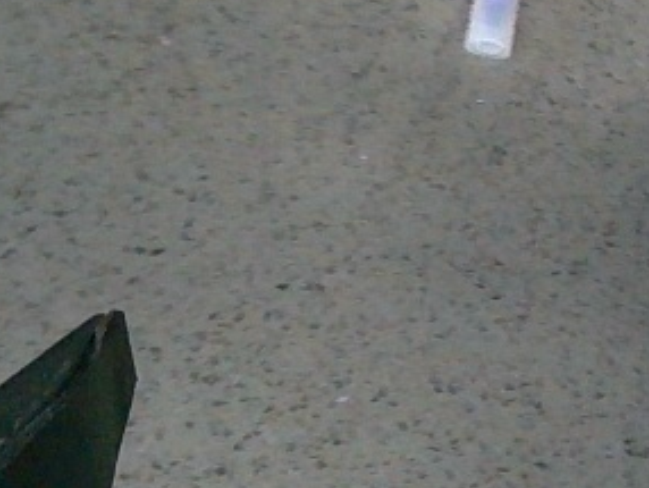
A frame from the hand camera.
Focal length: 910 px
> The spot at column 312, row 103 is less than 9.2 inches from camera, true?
No
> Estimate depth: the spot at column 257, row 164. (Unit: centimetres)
Its depth is about 29 centimetres.
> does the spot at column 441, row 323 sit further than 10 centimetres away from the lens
Yes
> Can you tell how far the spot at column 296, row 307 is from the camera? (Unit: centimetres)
28 centimetres.
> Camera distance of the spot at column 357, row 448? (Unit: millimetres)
I'd say 273 millimetres.
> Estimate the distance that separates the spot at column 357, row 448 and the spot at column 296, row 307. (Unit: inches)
About 2 inches.
